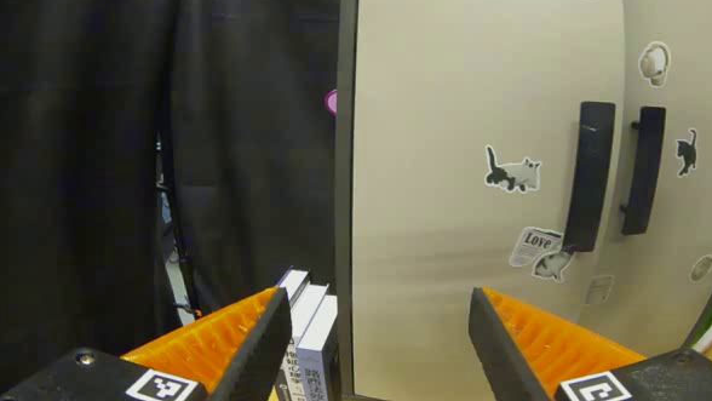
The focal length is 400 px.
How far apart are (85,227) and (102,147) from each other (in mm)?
150

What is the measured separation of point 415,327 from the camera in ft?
1.38

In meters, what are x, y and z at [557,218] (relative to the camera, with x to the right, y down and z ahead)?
(0.188, 0.027, 0.331)

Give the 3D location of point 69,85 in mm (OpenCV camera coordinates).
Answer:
(-425, -160, 429)

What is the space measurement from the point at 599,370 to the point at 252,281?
870 millimetres

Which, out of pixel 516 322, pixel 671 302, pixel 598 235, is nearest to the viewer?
pixel 516 322

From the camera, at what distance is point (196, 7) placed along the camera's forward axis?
0.64 meters

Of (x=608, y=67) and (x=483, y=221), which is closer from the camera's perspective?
(x=608, y=67)

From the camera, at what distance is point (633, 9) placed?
0.27 m

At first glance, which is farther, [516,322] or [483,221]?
[483,221]

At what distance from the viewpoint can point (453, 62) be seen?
312 mm

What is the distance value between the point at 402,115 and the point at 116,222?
21.53 inches

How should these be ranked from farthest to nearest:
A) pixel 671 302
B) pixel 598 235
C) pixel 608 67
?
pixel 671 302 > pixel 598 235 > pixel 608 67

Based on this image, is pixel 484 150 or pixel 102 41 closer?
pixel 484 150

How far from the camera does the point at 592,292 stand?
382 mm

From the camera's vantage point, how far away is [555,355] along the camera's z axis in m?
0.10

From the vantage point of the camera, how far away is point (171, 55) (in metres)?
0.66

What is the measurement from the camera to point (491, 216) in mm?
350

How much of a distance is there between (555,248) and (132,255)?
0.68 metres

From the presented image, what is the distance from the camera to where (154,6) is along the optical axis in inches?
21.92

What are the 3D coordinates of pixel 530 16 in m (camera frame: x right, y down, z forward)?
(0.154, -0.177, 0.276)

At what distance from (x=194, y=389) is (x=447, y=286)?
344 mm

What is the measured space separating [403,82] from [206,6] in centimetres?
56.1
